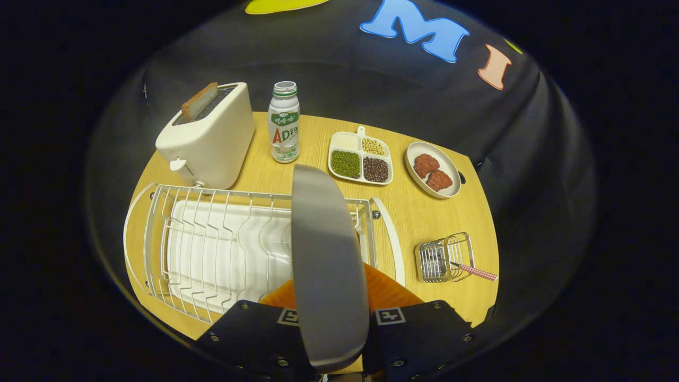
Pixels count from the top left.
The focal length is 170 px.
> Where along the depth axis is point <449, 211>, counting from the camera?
roughly 16.5 inches
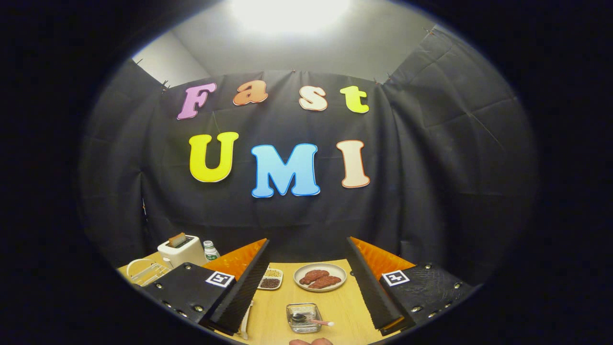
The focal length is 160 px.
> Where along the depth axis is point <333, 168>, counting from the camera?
roughly 33.4 inches
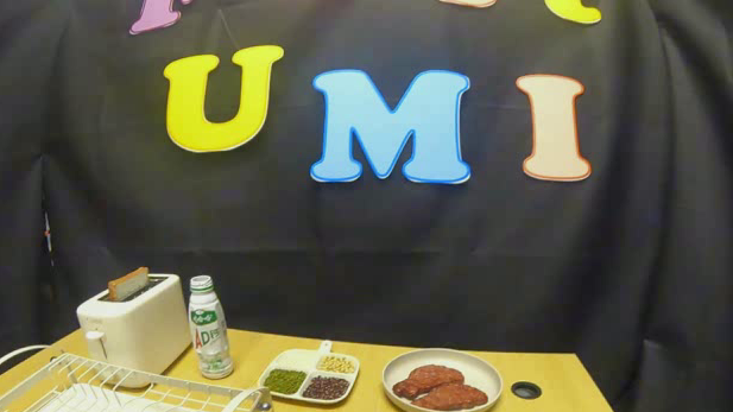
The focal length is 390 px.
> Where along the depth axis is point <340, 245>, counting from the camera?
roughly 35.1 inches
